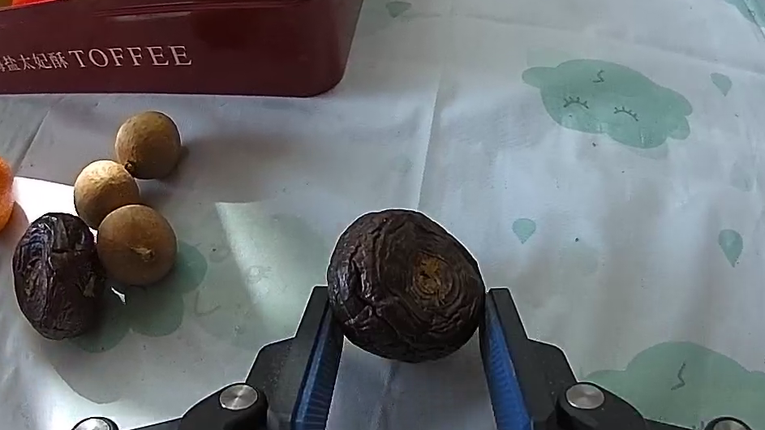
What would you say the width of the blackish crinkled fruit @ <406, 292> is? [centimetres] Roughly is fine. 4 centimeters
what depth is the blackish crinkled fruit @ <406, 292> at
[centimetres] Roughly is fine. 11 centimeters
